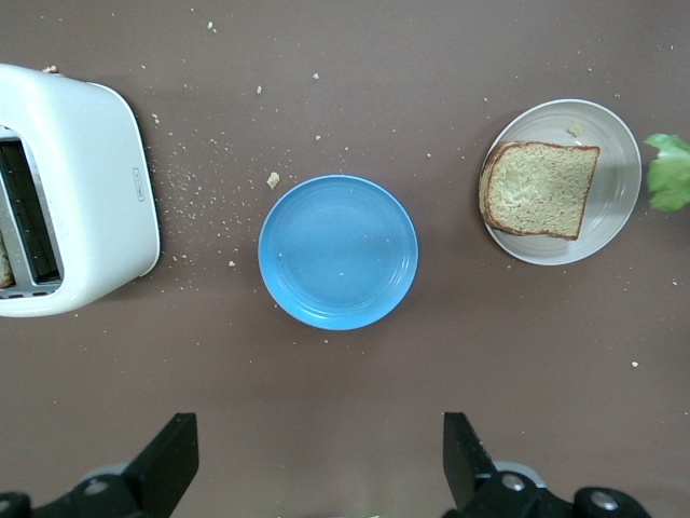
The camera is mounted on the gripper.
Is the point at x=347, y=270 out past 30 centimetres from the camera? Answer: yep
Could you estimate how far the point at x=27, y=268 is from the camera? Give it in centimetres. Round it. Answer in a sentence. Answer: The camera sees the point at x=27, y=268 at a depth of 38 centimetres.
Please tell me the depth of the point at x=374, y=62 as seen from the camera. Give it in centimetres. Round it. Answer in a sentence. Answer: The point at x=374, y=62 sits 48 centimetres from the camera.
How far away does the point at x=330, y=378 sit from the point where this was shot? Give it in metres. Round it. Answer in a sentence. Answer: The estimated depth of the point at x=330, y=378 from the camera is 0.59 metres.
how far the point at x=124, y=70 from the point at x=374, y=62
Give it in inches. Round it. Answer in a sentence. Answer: The distance of the point at x=124, y=70 from the point at x=374, y=62 is about 11 inches.
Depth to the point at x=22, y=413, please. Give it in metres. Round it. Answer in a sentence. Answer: The point at x=22, y=413 has a depth from the camera of 0.60 metres.
